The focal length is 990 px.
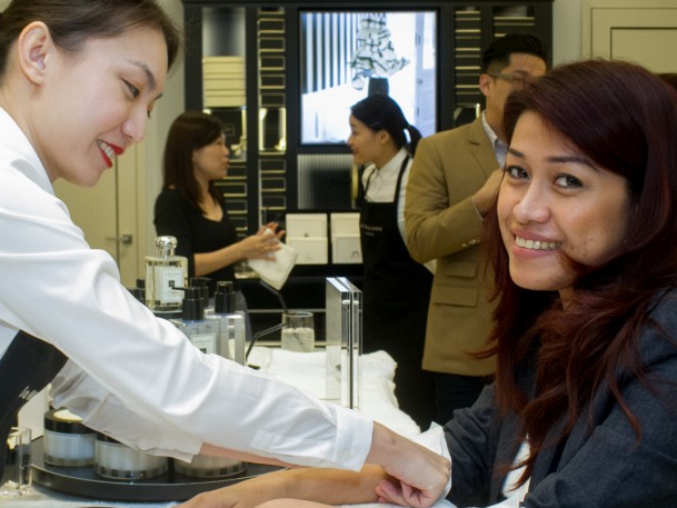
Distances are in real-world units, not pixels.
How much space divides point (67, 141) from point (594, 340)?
2.37 ft

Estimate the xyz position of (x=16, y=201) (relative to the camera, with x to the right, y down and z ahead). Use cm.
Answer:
(-36, -6, 110)

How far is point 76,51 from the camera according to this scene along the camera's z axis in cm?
127

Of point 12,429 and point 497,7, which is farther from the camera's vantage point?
point 497,7

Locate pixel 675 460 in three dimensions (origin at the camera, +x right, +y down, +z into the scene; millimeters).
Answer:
(384, 236, 1147)

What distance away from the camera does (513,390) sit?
148cm

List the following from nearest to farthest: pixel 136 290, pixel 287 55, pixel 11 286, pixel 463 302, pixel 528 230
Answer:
pixel 11 286, pixel 528 230, pixel 136 290, pixel 463 302, pixel 287 55

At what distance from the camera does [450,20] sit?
229 inches

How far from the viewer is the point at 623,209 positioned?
1.30 meters

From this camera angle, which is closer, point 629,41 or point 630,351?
point 630,351

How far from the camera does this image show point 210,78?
5.83 meters

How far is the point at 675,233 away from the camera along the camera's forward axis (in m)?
1.28

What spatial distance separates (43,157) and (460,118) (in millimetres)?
4768

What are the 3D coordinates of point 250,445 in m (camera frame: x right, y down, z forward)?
(-0.11, 0.24, 1.22)

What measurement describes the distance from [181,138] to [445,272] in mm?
1126

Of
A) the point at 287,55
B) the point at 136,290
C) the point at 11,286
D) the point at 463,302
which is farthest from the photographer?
the point at 287,55

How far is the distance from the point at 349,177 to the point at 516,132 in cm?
452

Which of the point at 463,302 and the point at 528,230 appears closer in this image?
the point at 528,230

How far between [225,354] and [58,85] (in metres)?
1.08

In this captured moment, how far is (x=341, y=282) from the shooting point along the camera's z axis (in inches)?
86.6

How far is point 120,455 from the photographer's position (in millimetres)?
1430

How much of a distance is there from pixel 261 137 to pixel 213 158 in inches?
90.6

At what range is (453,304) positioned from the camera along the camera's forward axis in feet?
10.0
